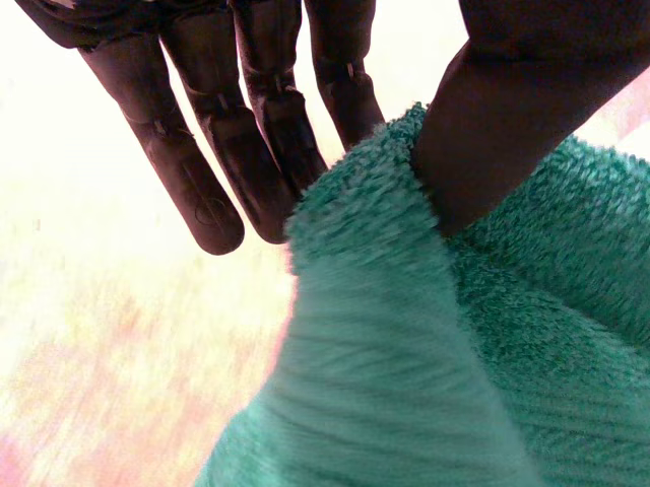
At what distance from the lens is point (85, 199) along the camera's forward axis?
0.526 meters

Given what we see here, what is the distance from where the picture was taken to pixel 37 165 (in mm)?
515

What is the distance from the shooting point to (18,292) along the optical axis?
489 millimetres

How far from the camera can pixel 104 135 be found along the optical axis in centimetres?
54.4

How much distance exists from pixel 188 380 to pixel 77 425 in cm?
13.6

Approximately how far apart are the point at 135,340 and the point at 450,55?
73.4cm

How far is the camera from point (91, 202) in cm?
52.8

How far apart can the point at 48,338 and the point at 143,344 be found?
11.1 cm

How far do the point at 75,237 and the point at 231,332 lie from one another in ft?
0.779

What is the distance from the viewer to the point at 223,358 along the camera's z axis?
0.546m

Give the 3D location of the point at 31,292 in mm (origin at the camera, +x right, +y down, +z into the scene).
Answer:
(-367, 57, 493)

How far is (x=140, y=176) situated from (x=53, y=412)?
0.317 meters

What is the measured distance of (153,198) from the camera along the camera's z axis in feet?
1.809

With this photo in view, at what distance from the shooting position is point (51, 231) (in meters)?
0.509

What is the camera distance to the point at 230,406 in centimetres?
53.8

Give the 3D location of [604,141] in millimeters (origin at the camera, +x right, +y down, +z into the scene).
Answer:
(577, -218, 817)

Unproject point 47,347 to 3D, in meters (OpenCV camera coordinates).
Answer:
(-0.345, 0.125, 0.489)

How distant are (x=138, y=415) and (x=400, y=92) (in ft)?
2.134
